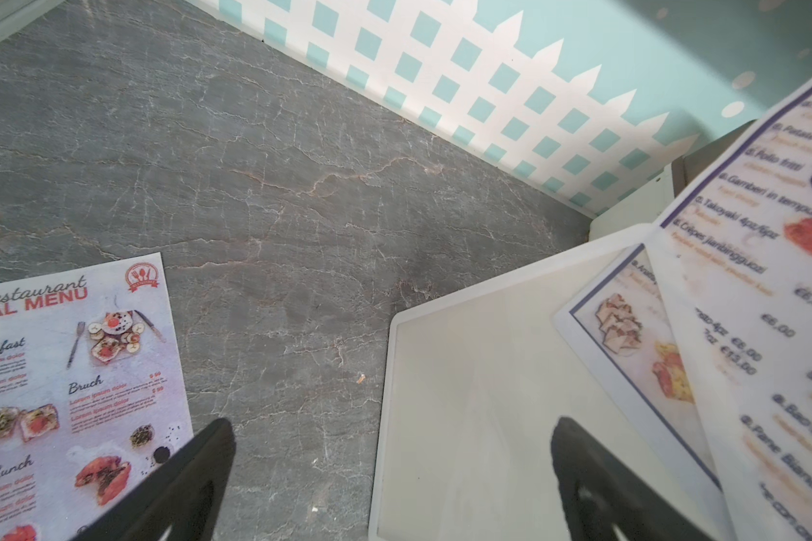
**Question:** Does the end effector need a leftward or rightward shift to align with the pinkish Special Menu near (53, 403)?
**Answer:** left

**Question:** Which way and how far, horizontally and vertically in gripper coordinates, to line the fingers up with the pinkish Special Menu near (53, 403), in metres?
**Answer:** 0.21 metres left; 0.08 metres down

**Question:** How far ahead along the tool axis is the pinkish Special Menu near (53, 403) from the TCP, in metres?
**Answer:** about 0.08 metres

